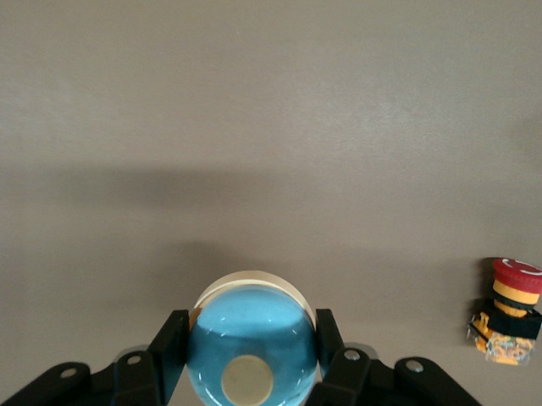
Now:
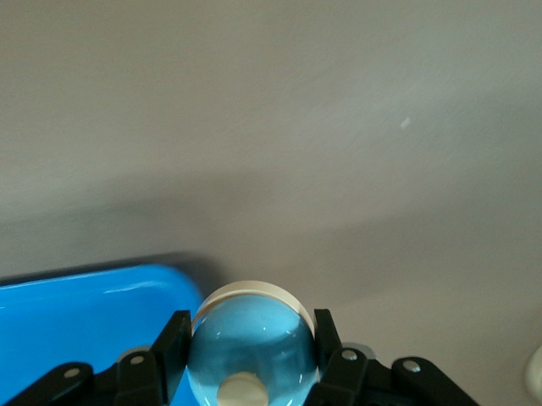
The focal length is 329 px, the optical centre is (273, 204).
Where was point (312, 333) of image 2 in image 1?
on the gripper
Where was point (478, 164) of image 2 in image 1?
[260, 54]
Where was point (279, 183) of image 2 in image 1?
[41, 17]
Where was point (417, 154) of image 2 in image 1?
[195, 25]
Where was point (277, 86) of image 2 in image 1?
out of view
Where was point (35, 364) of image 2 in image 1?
out of view
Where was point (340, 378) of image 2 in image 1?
on the gripper
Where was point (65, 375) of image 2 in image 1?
on the gripper
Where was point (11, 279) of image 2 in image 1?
out of view
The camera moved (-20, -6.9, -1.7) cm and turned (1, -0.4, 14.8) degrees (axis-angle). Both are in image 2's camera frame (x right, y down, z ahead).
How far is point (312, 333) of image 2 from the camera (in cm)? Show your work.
Match in image 1: it moves with the camera, so can't triangulate
Estimated depth: about 14.6 cm
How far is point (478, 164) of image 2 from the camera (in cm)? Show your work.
Match in image 1: (260, 54)
Lens distortion: small
Corrected for the turn = (260, 54) rotated by (-1, 0.4, -14.8) degrees = (226, 69)
Parallax in x = 226 - 478 = -252 px
Pixels from centre = 226 - 273 = -47 px
Depth = (focal length * move right - pixels from centre * move ahead) / parallax = (329 * (-20) - (-47) * (-1.7)) / (-252) = (-6580 - 79.9) / (-252) = -6659.9 / (-252) = 26.4 cm
